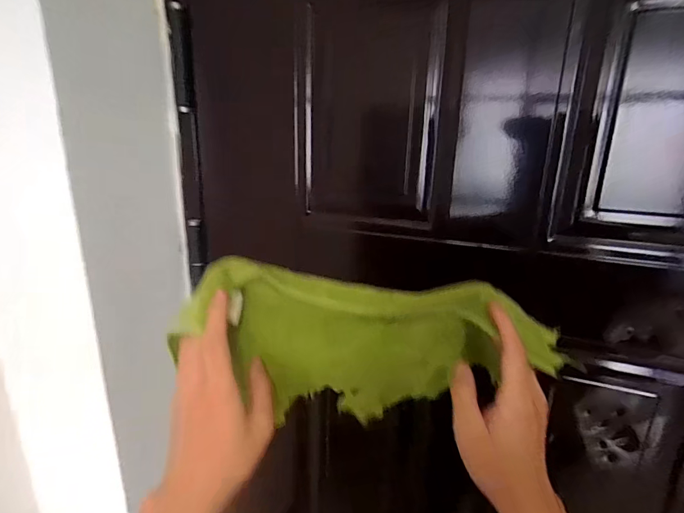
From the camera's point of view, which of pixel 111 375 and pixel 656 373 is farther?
pixel 111 375

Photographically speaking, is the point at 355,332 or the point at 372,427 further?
the point at 372,427

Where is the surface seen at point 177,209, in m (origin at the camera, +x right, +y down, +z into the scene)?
(-0.264, -0.074, 0.649)

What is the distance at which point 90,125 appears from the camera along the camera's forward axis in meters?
0.509

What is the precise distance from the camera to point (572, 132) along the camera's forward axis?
0.452 meters

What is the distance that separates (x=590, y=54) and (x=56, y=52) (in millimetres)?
583

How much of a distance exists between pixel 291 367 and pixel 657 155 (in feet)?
1.598

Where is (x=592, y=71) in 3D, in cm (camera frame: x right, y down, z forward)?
(26.0, -19.3, 43.5)

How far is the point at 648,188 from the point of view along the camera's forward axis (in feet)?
1.674

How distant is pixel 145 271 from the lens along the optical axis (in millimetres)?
615

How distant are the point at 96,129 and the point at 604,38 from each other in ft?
1.951

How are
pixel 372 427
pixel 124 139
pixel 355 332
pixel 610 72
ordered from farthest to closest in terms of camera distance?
pixel 372 427, pixel 124 139, pixel 610 72, pixel 355 332

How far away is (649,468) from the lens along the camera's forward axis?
527 mm

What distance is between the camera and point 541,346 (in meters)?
0.341

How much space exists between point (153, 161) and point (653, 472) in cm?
78.9

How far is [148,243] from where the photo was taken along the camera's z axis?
2.014 ft

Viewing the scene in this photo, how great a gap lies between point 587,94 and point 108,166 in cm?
58.2

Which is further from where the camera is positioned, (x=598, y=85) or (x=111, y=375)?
(x=111, y=375)

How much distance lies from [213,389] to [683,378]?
0.508 metres

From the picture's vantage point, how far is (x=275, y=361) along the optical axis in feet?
1.230

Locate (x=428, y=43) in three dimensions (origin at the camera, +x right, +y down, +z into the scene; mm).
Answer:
(102, -254, 493)

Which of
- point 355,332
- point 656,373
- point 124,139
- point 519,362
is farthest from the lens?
point 124,139

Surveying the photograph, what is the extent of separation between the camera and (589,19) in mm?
419
